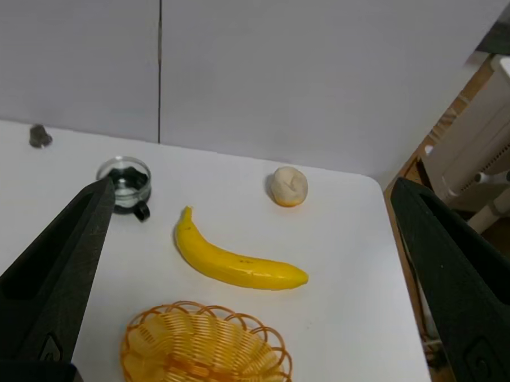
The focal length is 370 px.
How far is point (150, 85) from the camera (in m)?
0.532
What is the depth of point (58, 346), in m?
0.078
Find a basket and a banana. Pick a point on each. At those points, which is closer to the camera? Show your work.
Basket: at (206, 360), depth ≈ 39.4 cm
Banana: at (235, 261), depth ≈ 46.7 cm
Comparison: 39.4 < 46.7
Answer: basket
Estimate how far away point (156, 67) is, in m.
0.506
